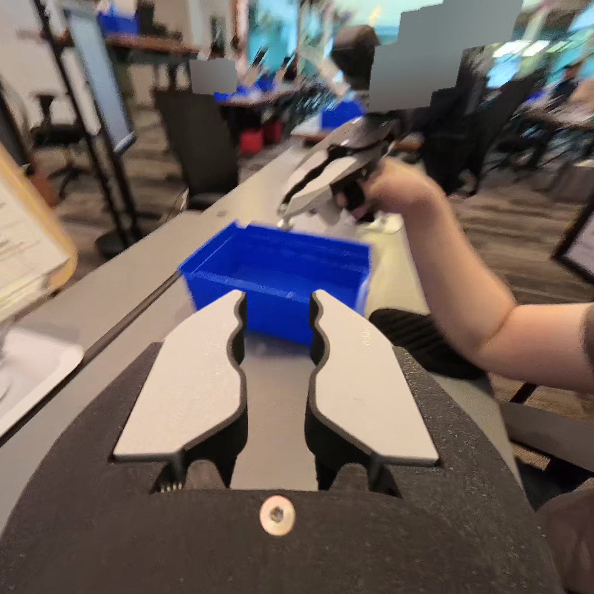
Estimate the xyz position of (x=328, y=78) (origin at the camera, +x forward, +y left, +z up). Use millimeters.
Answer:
(2011, -200, 1433)

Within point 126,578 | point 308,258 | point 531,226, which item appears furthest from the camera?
point 531,226

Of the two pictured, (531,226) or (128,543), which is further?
(531,226)

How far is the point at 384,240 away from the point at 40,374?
84.5cm

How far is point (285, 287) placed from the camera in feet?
1.96

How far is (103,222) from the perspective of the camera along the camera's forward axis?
7.837 feet

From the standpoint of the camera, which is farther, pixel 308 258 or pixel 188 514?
pixel 308 258

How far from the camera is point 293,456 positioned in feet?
1.09

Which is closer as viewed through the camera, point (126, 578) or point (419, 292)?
point (126, 578)

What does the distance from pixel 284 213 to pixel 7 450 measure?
41.3 cm

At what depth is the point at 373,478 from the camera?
0.209 ft

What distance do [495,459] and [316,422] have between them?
0.128ft

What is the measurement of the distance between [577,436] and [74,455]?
717mm

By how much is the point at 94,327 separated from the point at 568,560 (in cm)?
69.1

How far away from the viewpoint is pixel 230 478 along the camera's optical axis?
304 mm

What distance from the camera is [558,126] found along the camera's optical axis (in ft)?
12.93

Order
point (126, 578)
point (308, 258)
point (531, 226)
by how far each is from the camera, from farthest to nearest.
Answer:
1. point (531, 226)
2. point (308, 258)
3. point (126, 578)

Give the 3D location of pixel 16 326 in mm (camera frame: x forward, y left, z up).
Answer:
(450, 463, -49)

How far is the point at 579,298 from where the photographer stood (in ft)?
6.41

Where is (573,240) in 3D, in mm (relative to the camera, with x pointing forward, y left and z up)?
(715, -632, 127)

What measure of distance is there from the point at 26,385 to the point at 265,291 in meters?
0.35

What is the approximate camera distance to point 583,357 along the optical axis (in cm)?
34.6

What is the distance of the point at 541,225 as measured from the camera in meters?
2.89
